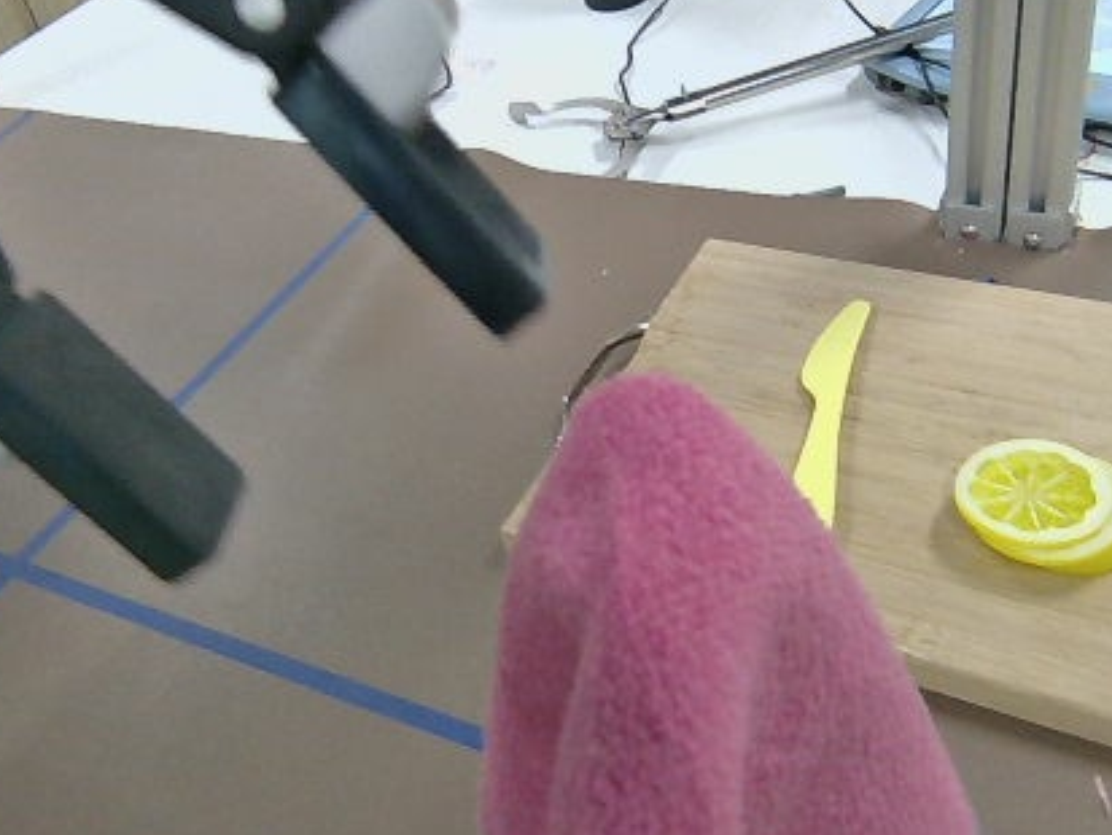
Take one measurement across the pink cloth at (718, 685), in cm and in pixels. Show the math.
Physical size ≈ 6.2 cm
Opposite edges: (496, 685), (914, 685)
Apparent size = 914 - 496 = 418 px
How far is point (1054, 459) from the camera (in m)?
0.511
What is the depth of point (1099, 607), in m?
0.474
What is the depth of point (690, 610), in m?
0.159
